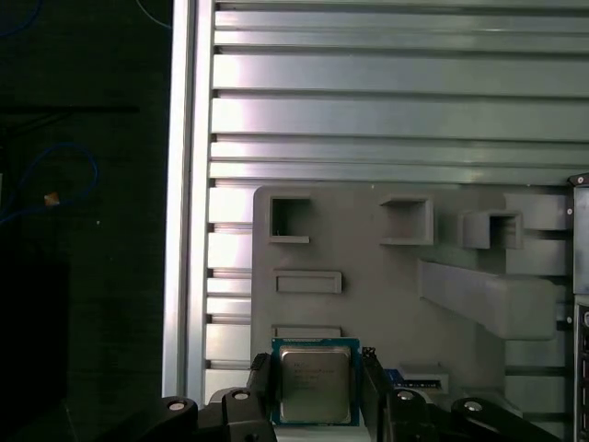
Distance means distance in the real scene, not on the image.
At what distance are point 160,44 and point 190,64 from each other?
41.17 inches

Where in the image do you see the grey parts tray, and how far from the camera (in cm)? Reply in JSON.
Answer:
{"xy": [368, 259], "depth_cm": 31.1}

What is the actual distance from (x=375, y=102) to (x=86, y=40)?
4.192ft

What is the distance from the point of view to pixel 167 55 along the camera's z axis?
1195 mm

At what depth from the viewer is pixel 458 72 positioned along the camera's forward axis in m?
0.321

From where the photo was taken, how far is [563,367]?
0.316 m

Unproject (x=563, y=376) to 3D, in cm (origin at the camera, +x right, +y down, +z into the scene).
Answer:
(23.5, 13.2, 31.5)

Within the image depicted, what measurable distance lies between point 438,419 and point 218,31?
33.7 cm

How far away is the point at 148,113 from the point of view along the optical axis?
119.3cm

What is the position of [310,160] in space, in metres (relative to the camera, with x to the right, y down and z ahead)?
(0.014, -0.057, 0.321)

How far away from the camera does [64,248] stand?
1.183 metres

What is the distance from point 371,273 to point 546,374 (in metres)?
0.180

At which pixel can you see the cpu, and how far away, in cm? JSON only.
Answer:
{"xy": [315, 385], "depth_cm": 15.4}

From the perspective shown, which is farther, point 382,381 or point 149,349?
point 149,349

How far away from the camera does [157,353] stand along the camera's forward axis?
1165mm

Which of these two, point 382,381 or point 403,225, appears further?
point 403,225

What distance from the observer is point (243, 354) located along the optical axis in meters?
0.317

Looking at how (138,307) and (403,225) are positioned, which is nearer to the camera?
(403,225)

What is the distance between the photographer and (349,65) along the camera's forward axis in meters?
0.322
